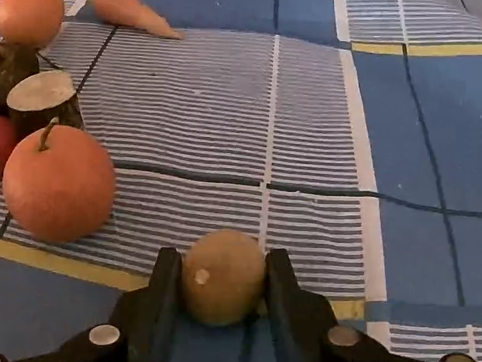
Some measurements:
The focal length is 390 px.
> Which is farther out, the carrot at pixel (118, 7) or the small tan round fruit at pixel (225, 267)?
carrot
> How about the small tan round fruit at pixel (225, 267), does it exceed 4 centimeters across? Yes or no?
No.
